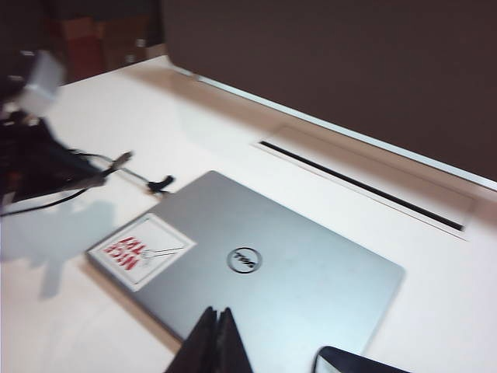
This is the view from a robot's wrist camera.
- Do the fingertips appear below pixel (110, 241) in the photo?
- Yes
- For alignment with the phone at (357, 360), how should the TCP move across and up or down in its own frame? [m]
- Right: 0.103 m, then down: 0.229 m
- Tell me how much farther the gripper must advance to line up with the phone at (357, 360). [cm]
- Around 13.5 cm
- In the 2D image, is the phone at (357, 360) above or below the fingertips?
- Below
